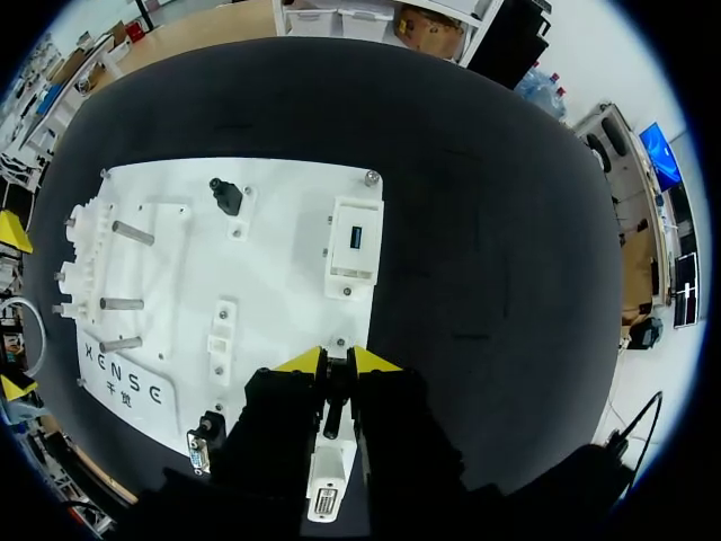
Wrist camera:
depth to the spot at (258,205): 14.9 cm
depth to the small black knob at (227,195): 11.5 cm
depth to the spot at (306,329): 13.9 cm
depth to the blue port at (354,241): 12.8 cm
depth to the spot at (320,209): 15.1 cm
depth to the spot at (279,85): 17.6 cm
